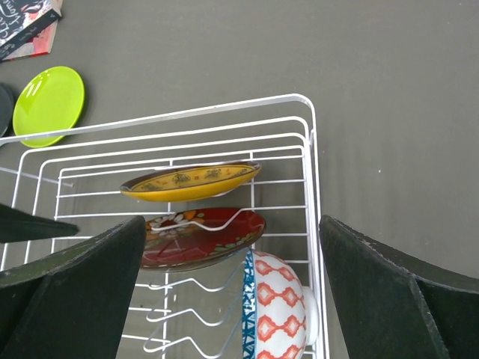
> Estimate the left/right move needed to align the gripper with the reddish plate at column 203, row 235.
Left: 1.2 inches
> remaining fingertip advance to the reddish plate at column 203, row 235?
~2.5 inches
